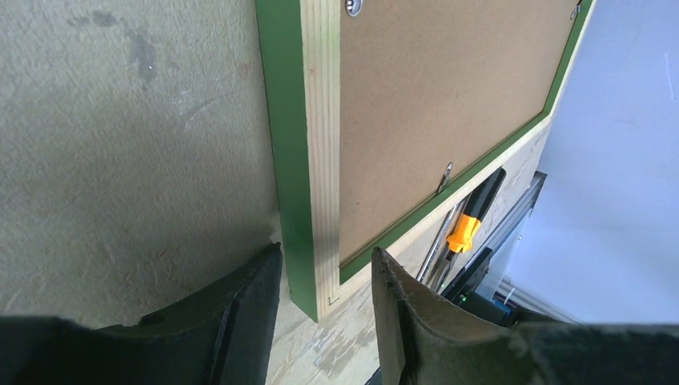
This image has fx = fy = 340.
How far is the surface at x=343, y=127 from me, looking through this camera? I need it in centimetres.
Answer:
About 13.5 cm from the camera.
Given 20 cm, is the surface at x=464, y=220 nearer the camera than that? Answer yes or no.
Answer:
no
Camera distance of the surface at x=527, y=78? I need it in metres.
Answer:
About 0.270 m.
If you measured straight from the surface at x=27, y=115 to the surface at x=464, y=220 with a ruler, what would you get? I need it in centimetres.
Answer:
About 31.0 cm, straight-line.
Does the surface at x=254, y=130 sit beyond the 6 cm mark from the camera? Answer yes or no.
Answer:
yes
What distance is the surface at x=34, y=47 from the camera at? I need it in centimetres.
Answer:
Close to 6.9 cm.
